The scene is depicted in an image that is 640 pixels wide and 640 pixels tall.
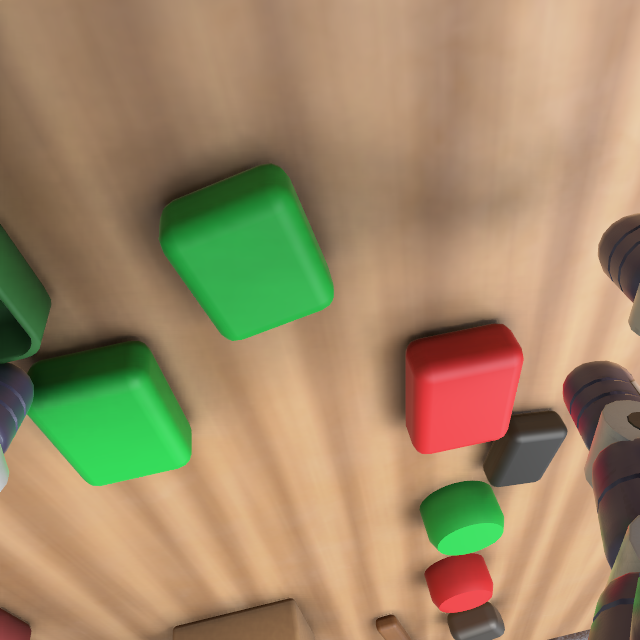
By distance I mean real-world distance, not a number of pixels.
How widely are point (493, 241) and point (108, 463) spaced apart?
204mm

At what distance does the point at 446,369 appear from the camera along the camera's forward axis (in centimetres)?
25.9

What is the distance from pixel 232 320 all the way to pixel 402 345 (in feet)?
0.339

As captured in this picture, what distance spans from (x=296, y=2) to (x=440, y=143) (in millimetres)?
72

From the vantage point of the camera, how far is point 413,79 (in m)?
0.187

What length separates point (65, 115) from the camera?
176 millimetres

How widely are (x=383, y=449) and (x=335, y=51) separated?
23.9 cm

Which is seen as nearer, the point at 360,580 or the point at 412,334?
the point at 412,334

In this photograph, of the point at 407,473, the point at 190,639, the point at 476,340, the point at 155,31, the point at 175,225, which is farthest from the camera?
the point at 190,639

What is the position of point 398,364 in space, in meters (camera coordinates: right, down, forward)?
(0.041, 0.023, 0.290)

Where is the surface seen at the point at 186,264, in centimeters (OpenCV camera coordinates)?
(-4.6, -1.9, 18.9)

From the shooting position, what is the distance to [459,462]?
37.1 centimetres

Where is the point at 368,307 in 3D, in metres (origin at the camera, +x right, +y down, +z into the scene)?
(0.023, -0.006, 0.257)

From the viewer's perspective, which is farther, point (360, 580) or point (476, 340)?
point (360, 580)

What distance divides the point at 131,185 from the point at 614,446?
0.183 metres

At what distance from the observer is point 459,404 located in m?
0.275

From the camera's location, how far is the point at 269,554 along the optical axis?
418 mm

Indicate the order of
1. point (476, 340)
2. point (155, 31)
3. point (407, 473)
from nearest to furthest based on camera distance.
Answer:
point (155, 31)
point (476, 340)
point (407, 473)

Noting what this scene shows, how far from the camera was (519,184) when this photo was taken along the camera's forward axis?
0.224 metres

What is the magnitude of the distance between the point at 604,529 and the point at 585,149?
0.471 ft

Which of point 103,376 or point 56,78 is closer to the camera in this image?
point 56,78

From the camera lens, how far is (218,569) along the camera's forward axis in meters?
0.421

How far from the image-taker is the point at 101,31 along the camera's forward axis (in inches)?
6.36
